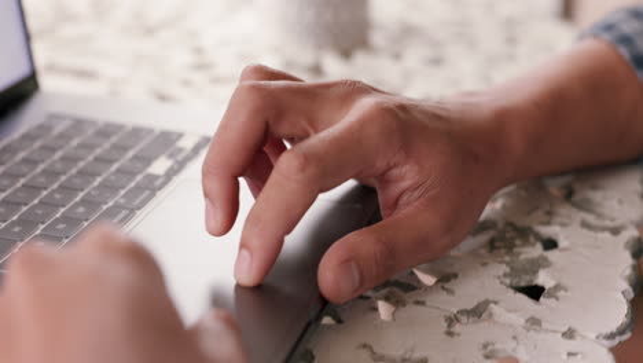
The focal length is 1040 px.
I'd like the distance from the camera to the keyboard key at <158, 145>. Roughly is fine. 54 centimeters
